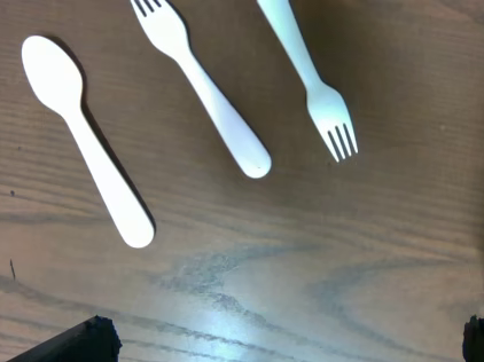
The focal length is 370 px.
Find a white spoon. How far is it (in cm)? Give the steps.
Position in the image: (53, 73)
Edge pixels: (34, 36), (139, 247)
Size in the image = sqrt((139 - 34)^2 + (247 - 36)^2) = 236 px
Actual size: about 16.7 cm
Depth = focal length * actual size / size in the image = 370 * 16.7 / 236 = 26.2 cm
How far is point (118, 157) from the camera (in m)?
0.266
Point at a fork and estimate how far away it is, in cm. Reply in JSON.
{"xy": [326, 103], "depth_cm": 26.6}
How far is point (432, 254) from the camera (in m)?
0.278
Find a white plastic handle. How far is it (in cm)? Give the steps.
Position in the image: (132, 222)
Edge pixels: (73, 112), (145, 245)
Size in the image = sqrt((145 - 73)^2 + (245 - 112)^2) = 151 px
Actual size: about 10.7 cm
Depth = focal length * actual size / size in the image = 370 * 10.7 / 151 = 26.2 cm
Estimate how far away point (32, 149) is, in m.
0.263
